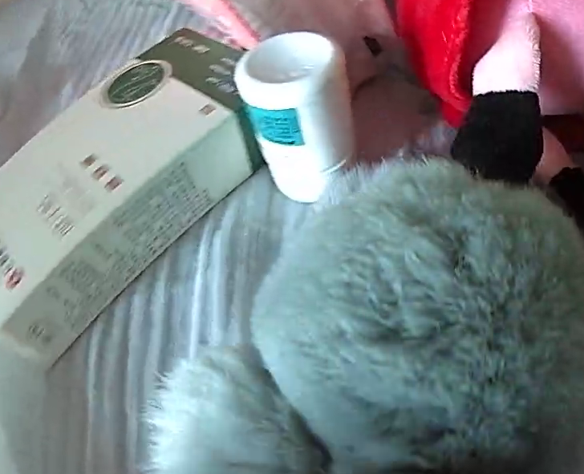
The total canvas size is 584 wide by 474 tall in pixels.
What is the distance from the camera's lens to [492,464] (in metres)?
0.06

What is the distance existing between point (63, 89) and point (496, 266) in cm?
26.5

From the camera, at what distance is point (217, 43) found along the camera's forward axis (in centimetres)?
19.6

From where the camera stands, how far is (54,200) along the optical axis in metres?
0.16

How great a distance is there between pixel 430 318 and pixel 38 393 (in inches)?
5.74

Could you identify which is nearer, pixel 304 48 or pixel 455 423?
pixel 455 423

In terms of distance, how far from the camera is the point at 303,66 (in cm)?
14.3

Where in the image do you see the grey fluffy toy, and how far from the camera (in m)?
(414,462), 0.066 m

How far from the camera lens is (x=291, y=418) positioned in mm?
74

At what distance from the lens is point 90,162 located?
167 mm

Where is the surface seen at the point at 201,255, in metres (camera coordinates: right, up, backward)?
(-0.032, -0.006, -0.173)

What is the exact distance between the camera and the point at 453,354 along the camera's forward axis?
0.216ft

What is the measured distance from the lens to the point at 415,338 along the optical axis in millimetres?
68

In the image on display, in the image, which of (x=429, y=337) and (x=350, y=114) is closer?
(x=429, y=337)

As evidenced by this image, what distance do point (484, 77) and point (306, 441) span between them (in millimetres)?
116

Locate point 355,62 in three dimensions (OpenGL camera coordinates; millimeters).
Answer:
(24, 75, -198)

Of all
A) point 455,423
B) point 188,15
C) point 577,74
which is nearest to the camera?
point 455,423

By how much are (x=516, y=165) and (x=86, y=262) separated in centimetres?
13.4
